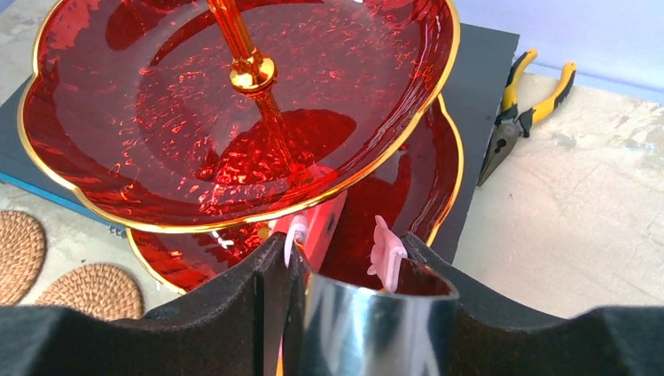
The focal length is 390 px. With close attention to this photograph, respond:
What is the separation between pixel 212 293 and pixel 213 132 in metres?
0.118

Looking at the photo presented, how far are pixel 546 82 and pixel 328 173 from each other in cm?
31.6

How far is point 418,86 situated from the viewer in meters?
0.157

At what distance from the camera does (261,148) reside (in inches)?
7.17

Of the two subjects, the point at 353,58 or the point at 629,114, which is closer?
the point at 353,58

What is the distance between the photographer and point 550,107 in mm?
342

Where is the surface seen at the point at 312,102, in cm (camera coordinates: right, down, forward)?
(-0.9, -4.2, 19.0)

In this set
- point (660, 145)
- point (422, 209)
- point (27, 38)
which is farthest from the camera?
point (27, 38)

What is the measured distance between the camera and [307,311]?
0.264 ft

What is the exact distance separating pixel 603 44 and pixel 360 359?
0.416 metres

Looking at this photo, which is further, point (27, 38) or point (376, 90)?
point (27, 38)

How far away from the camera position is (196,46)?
0.698 feet

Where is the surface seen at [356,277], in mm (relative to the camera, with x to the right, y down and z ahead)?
(16, 57, 246)

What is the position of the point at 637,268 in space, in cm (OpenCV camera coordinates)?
(23.3, 6.1, 27.9)

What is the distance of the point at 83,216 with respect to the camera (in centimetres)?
36.4

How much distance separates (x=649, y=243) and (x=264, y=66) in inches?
12.33

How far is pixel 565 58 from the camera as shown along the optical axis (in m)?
0.377

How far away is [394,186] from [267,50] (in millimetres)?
120

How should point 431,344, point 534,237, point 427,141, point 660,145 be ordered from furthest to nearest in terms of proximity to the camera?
point 660,145 > point 534,237 > point 427,141 > point 431,344

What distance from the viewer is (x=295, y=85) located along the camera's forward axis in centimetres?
19.7

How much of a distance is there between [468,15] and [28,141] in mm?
385

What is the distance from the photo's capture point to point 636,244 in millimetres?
287

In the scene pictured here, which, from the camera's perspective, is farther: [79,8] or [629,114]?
[629,114]
